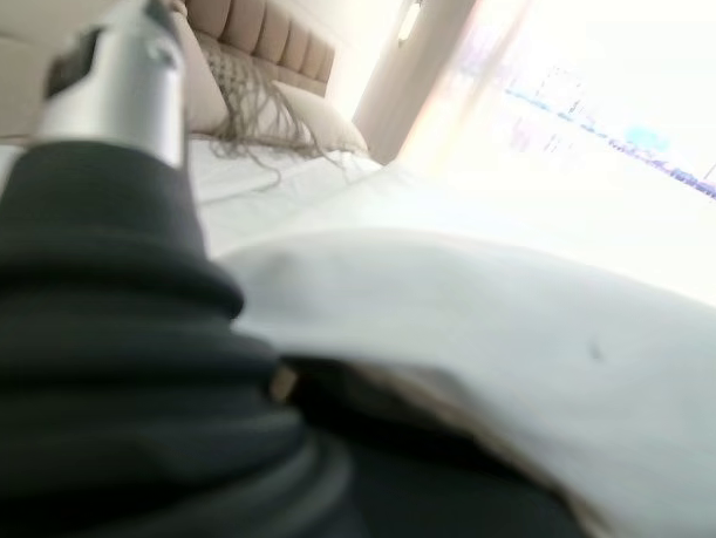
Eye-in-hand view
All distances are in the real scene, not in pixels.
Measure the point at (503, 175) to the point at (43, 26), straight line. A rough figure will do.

They're about 319cm apart.

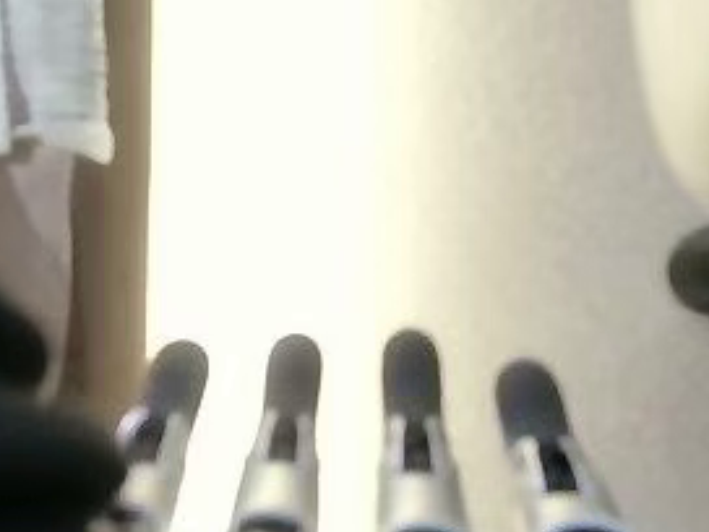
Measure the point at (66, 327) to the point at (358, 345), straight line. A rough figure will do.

They're about 24cm apart.

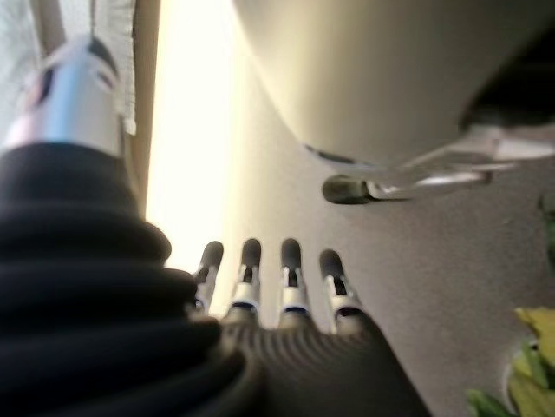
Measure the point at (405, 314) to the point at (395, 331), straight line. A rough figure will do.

They're about 4cm apart.

